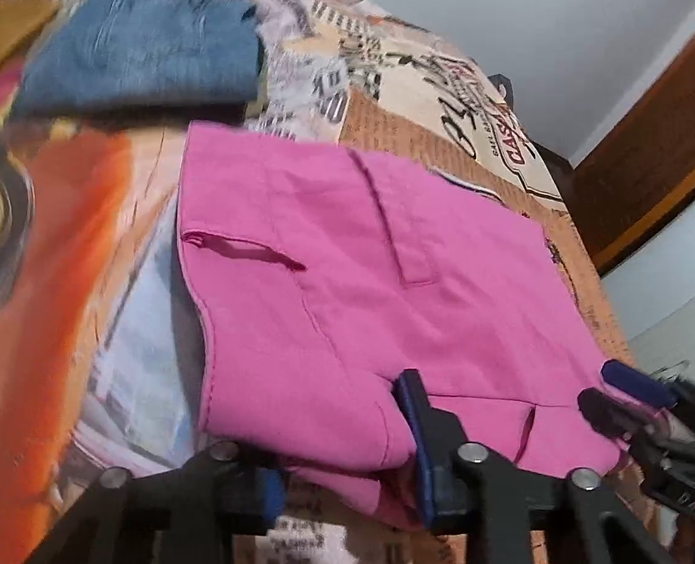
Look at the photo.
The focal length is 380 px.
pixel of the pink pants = <349, 309>
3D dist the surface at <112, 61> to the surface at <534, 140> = 91.5 inches
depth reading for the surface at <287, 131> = 10.4 inches
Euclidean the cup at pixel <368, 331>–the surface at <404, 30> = cup not found
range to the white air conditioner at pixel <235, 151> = not in this picture
